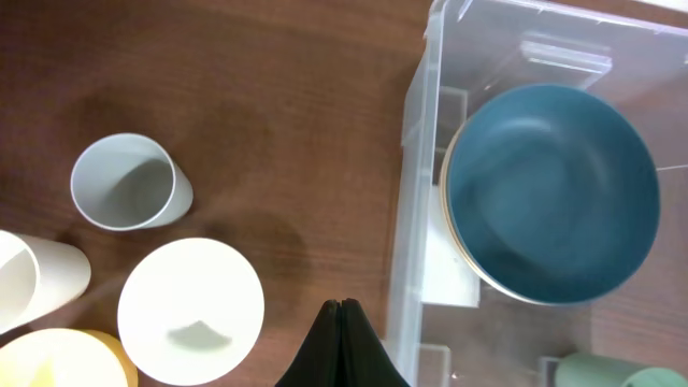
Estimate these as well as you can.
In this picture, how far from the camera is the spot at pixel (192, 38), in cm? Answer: 39 centimetres.
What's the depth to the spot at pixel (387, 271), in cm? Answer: 36 centimetres.
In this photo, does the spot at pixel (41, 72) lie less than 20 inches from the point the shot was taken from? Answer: Yes.
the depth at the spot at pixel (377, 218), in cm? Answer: 37 centimetres.
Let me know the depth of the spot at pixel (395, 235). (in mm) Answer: 371 millimetres.
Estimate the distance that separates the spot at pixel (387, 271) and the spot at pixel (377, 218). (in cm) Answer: 6 centimetres.
